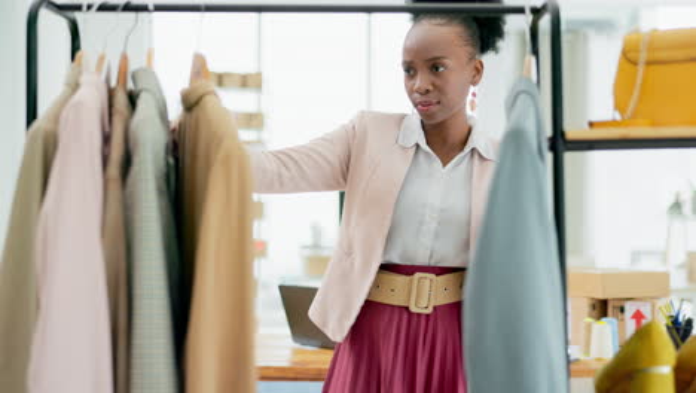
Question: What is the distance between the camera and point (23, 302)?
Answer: about 223.2 cm

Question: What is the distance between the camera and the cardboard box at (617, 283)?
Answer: about 400.3 cm

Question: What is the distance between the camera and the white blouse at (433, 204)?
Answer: about 276.8 cm

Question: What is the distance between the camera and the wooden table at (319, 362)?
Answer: about 368.4 cm

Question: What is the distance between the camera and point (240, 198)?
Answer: about 226.6 cm

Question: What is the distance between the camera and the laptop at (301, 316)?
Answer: about 389.4 cm

